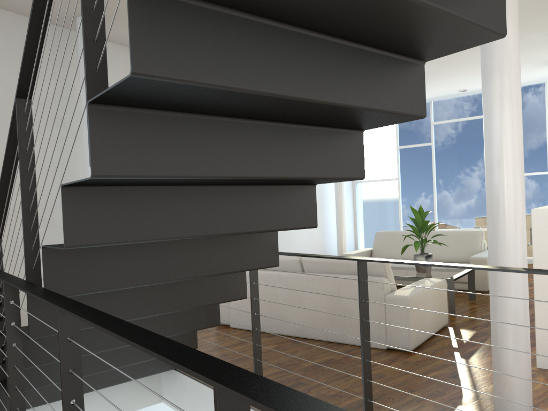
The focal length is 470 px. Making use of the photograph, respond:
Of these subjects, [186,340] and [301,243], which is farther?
[301,243]

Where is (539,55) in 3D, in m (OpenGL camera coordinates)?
(2.83, 1.73, -5.06)

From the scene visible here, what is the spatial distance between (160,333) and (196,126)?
1287 mm

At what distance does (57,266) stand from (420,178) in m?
6.56

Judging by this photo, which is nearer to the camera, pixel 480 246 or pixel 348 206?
pixel 480 246

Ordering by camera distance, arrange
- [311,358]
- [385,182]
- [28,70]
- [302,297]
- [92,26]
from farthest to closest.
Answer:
[385,182] > [302,297] > [311,358] > [28,70] > [92,26]

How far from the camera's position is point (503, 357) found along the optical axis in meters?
1.96

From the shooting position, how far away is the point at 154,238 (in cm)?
140

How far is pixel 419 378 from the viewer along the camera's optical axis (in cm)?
245

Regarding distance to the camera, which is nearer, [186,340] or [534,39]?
[186,340]

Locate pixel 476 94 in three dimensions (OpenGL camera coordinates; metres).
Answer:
(2.89, 1.76, -6.78)

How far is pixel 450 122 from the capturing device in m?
6.98

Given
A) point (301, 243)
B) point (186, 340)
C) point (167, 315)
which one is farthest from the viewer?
point (301, 243)

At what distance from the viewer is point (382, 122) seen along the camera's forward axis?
147 centimetres

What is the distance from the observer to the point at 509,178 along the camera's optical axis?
1918 mm

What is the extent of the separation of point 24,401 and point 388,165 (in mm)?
6654

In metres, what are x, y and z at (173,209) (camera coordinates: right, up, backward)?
(-0.30, 0.03, -1.44)

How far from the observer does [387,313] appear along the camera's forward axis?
9.58ft

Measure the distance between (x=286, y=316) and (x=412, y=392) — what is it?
124 centimetres

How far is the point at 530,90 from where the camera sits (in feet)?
21.0

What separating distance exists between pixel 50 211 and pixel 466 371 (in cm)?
305

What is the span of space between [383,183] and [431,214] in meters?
0.90

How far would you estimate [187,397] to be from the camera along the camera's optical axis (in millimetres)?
2712
